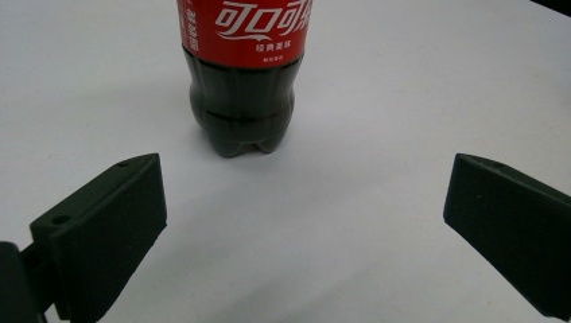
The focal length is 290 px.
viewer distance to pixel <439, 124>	22.8 cm
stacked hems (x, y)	no stacked hems in view
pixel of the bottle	<243, 101>
